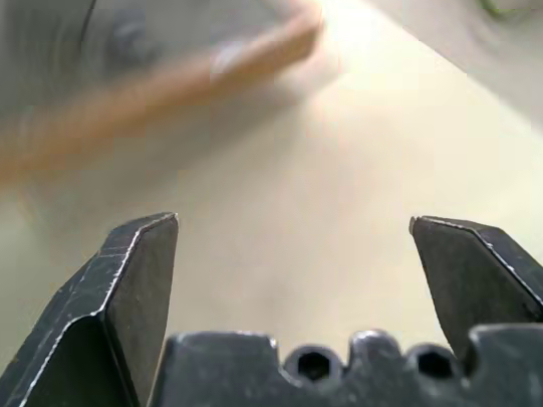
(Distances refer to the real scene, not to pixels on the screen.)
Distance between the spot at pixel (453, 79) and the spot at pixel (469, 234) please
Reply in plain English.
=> The distance of the spot at pixel (453, 79) from the spot at pixel (469, 234) is about 0.156 m.
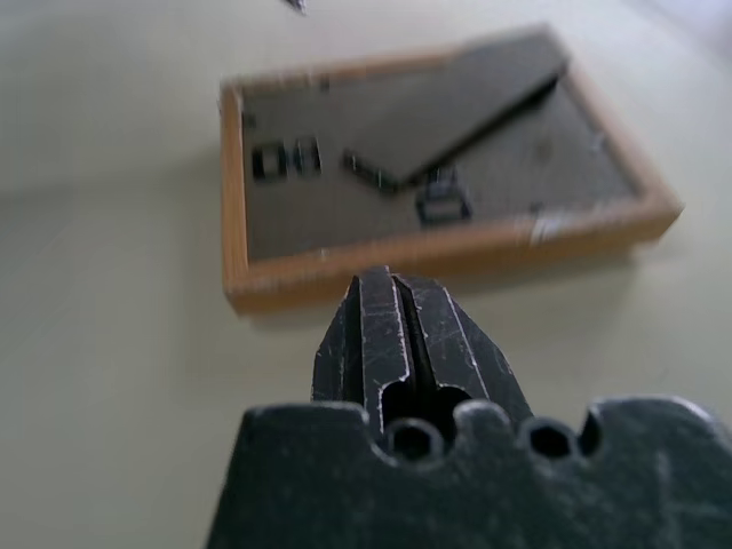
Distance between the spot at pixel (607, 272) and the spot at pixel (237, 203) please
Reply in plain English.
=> The distance of the spot at pixel (607, 272) from the spot at pixel (237, 203) is about 0.139 m.
